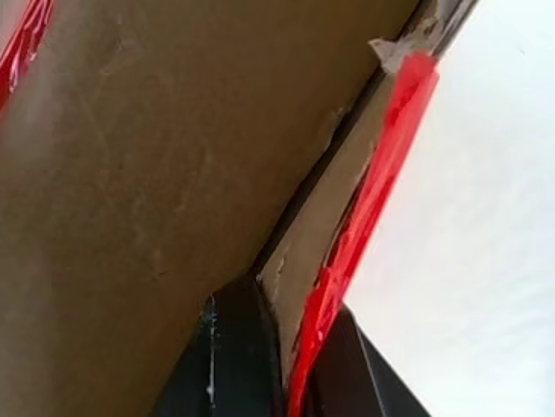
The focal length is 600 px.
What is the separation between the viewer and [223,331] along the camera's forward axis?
71mm

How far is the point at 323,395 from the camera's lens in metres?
0.06

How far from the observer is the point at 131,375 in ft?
0.32

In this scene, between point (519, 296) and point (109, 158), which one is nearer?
point (109, 158)

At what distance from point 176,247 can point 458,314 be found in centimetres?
11.8

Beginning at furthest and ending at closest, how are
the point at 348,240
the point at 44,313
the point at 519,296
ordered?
the point at 519,296, the point at 44,313, the point at 348,240

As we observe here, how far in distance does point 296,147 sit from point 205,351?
0.146 feet

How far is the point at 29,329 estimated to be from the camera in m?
0.09

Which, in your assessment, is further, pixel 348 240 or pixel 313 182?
pixel 313 182

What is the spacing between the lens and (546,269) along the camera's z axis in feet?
0.61

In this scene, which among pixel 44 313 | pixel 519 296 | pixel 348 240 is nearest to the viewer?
pixel 348 240

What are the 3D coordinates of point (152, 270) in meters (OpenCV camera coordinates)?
(-0.021, 0.010, 0.097)

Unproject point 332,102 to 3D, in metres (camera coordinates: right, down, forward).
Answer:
(0.009, -0.018, 0.104)

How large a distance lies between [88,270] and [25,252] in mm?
10

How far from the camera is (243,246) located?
0.10m

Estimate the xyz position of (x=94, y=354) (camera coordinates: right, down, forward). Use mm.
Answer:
(-30, 24, 94)

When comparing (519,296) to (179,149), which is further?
(519,296)

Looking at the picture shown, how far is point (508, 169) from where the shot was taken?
185 millimetres

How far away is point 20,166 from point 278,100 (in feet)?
0.14

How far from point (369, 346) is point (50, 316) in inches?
1.97

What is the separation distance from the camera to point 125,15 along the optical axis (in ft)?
0.30

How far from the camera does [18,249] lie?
0.09 meters

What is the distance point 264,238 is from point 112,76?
0.04 m
